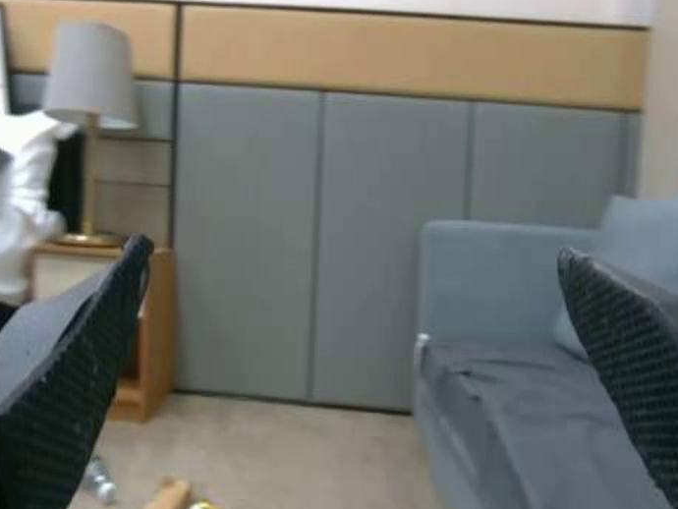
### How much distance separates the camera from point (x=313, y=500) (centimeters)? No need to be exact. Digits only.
119

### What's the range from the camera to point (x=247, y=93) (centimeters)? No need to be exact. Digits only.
177

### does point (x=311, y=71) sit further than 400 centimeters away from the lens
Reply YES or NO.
NO

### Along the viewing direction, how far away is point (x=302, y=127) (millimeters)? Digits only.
1769

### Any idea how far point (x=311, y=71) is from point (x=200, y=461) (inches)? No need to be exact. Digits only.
42

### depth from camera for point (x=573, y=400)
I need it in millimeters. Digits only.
935

